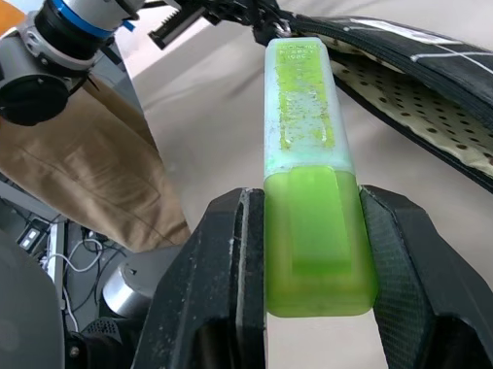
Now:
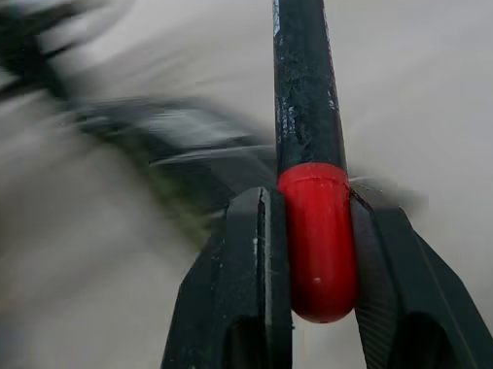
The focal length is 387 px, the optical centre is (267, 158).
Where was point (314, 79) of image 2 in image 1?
moved
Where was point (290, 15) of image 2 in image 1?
moved
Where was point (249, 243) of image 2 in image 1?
on the gripper
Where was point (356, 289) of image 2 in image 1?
on the gripper
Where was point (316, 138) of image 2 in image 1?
moved
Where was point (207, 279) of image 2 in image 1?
on the gripper
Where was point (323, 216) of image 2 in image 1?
moved
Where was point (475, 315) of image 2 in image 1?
on the gripper
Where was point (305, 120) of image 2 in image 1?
moved
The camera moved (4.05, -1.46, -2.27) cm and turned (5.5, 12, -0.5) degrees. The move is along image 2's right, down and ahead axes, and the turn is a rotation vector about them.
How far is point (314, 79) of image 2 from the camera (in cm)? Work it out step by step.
In image 1: it moved, so can't triangulate
Depth by eye ~ 10.8 cm
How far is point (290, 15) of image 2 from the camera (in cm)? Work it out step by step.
In image 1: it moved, so can't triangulate
Depth by eye ~ 12.3 cm
